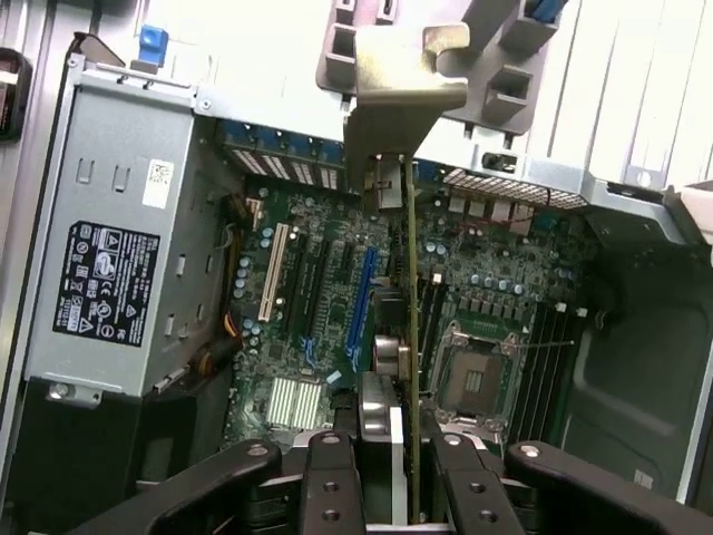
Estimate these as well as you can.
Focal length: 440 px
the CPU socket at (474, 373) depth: 0.401 meters
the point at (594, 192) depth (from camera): 0.266 meters
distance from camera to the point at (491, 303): 0.400 meters
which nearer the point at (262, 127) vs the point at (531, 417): The point at (262, 127)
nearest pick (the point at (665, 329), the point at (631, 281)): The point at (665, 329)
